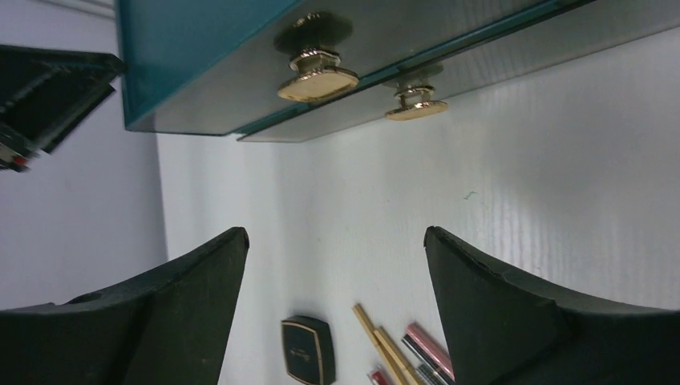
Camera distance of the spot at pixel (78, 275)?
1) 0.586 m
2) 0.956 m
1) 0.586 m

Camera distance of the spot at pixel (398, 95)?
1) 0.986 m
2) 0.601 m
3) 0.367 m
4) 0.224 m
4) 0.224 m

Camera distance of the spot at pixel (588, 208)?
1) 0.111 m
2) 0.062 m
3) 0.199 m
3) 0.199 m

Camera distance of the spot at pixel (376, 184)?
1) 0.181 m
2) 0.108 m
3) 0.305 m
3) 0.305 m

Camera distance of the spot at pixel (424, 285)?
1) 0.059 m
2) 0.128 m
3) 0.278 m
3) 0.278 m

